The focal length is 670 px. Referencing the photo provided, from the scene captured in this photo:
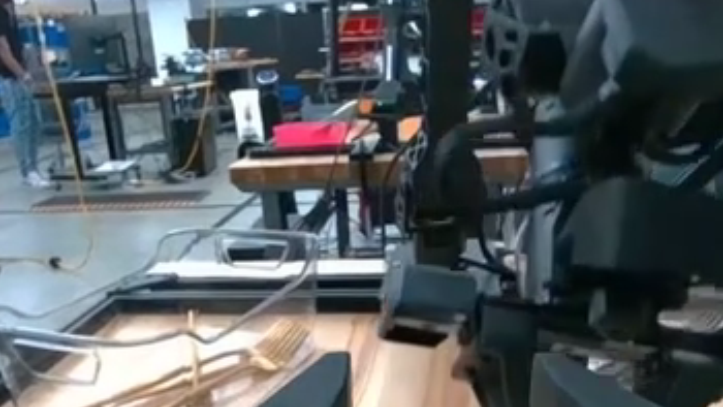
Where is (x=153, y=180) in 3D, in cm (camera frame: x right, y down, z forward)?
(-172.8, -17.9, 570.3)

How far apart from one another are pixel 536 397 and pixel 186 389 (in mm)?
500

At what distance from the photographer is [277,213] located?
196.4 centimetres

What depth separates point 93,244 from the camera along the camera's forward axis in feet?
13.54

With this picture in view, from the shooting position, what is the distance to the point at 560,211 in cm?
28.2

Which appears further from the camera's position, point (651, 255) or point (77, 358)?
point (77, 358)

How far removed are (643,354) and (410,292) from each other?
0.333 ft

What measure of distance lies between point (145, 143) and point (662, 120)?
19.210 ft

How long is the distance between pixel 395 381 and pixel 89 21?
17.538ft

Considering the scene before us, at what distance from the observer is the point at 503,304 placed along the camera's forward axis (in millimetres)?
268

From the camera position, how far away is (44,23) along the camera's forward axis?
5.24 metres

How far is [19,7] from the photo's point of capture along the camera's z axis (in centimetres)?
519.7

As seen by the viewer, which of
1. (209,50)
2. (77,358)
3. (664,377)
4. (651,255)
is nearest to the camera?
(651,255)

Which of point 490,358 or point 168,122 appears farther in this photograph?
point 168,122

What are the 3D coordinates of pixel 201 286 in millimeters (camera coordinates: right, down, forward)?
(-186, 97, 784)

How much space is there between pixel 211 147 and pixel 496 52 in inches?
216.45

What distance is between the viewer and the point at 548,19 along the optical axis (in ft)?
1.05

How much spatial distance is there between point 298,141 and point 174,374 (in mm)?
1424

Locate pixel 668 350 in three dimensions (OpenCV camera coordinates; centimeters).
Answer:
(12.5, 6.0, 26.3)

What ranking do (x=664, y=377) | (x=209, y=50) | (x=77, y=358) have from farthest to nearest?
(x=209, y=50) > (x=77, y=358) > (x=664, y=377)

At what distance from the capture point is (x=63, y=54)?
5386 mm

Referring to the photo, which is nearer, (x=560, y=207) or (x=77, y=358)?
(x=560, y=207)

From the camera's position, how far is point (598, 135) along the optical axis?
275mm
